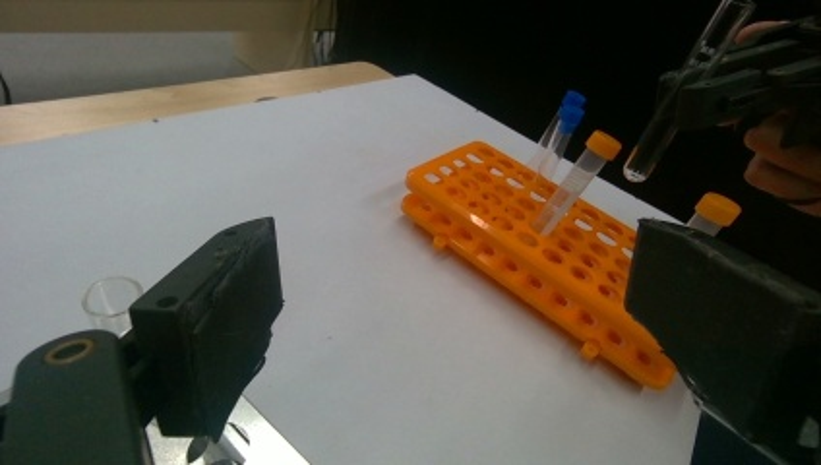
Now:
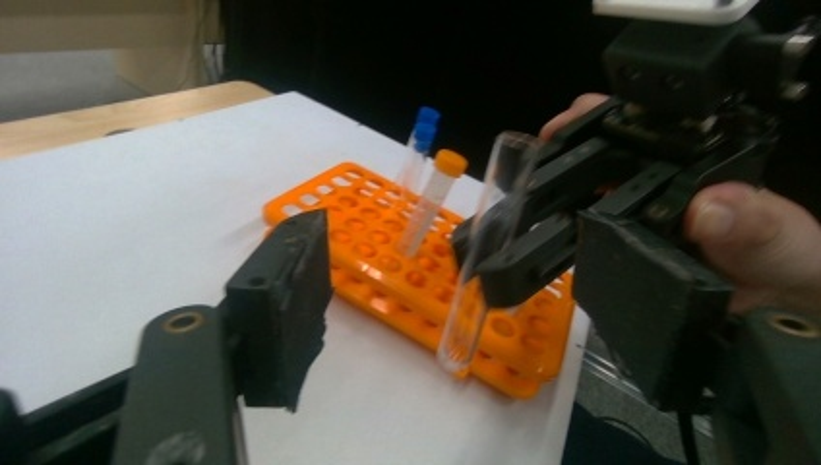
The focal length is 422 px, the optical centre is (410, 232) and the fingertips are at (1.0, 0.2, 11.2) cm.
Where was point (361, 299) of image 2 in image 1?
[493, 269]
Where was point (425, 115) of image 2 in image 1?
[572, 98]
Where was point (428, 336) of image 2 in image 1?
[558, 312]
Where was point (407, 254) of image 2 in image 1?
[542, 232]
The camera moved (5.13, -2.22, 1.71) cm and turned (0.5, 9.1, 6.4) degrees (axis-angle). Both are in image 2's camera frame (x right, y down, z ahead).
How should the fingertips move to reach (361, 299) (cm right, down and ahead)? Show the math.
In image 1: (493, 269)
Lens distortion: small
Without the rotation = (493, 269) rotated by (-0.5, -9.1, -6.4) degrees = (429, 266)
Disparity in x = 429 - 361 = 68 px
Pixels from centre = 429 - 410 = 19 px
Depth = (focal length · move right - pixels from centre · move ahead) / disparity = (422 · 5.13 - 19 · 1.71) / 68 = (2164.86 - 32.49) / 68 = 2132.37 / 68 = 31.4 cm
Right of the camera = (x - centre x) · depth / focal length = (361 - 410) · 31.4 / 422 = -3.6 cm
Down from the camera = (y - centre y) · depth / focal length = (299 - 232) · 31.4 / 422 = 5.0 cm
Offset = (right, down, depth) - fingertips = (-3.6, 5.0, 31.4) - (1.0, 0.2, 11.2) = (-4.6, 4.8, 20.2) cm
Would the fingertips close on that exact spot? no
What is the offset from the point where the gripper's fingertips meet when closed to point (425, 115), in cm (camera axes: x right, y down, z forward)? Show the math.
In image 1: (572, 98)
Lens distortion: small
Without the rotation = (572, 98) rotated by (-0.5, -9.1, -6.4) degrees = (484, 95)
Disparity in x = 484 - 425 = 59 px
Pixels from centre = 484 - 410 = 74 px
Depth = (focal length · move right - pixels from centre · move ahead) / disparity = (422 · 5.13 - 74 · 1.71) / 59 = (2164.86 - 126.54) / 59 = 2038.32 / 59 = 34.5 cm
Right of the camera = (x - centre x) · depth / focal length = (425 - 410) · 34.5 / 422 = 1.2 cm
Down from the camera = (y - centre y) · depth / focal length = (115 - 232) · 34.5 / 422 = -9.6 cm
Offset = (right, down, depth) - fingertips = (1.2, -9.6, 34.5) - (1.0, 0.2, 11.2) = (0.2, -9.8, 23.3) cm
Would the fingertips close on that exact spot? no
